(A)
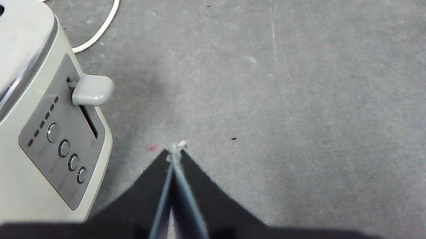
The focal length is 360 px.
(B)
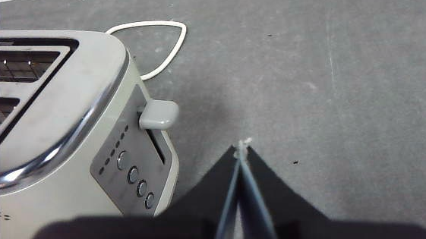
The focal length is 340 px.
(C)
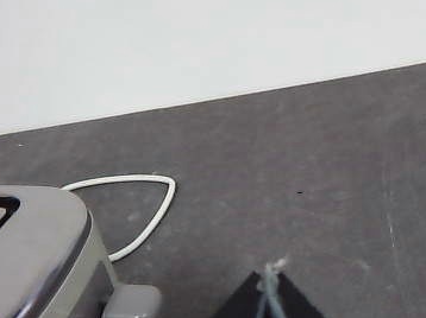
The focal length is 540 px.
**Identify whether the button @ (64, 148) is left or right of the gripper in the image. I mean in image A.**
left

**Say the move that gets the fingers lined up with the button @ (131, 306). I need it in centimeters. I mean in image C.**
left: 7.9 centimeters; down: 10.0 centimeters

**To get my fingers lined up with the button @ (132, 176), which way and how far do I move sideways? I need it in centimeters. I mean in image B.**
left: 9.0 centimeters

